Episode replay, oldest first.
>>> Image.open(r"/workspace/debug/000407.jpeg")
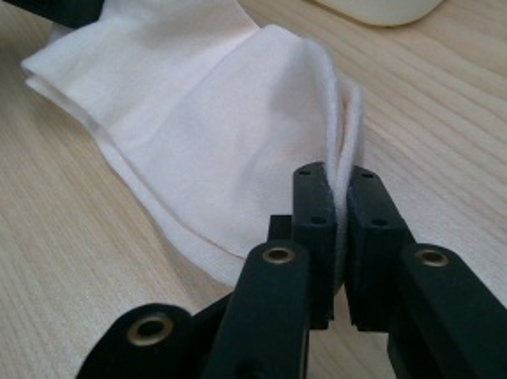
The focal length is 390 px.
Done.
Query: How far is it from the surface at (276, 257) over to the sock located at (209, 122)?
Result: 9.1 centimetres
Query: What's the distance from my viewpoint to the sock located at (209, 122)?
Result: 15.2 centimetres
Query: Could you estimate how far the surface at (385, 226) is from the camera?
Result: 7.3 centimetres
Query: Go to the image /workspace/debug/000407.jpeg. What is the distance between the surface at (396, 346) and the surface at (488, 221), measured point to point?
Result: 6.9 centimetres
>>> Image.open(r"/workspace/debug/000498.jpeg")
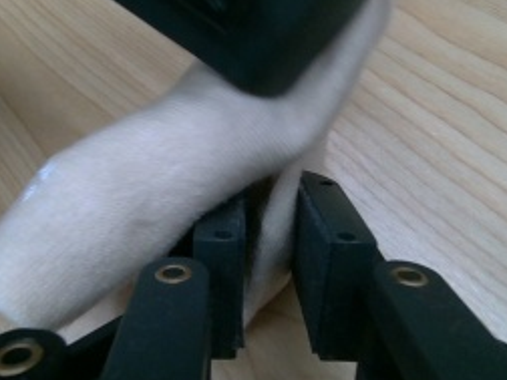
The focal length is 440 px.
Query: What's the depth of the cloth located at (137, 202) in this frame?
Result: 7.1 centimetres
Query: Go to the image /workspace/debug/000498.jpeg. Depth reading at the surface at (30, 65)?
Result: 15.5 centimetres
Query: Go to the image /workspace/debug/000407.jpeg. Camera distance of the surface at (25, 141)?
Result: 18.2 centimetres
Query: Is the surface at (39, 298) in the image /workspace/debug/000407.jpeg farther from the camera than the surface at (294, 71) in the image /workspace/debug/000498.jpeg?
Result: yes
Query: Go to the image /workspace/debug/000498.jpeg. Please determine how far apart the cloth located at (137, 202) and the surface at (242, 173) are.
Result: 1.8 centimetres
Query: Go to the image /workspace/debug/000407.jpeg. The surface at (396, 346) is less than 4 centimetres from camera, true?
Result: no
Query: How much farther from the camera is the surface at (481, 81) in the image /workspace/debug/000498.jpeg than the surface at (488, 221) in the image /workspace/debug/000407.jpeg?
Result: 2.3 centimetres
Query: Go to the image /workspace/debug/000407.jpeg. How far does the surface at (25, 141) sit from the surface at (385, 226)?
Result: 16.9 centimetres
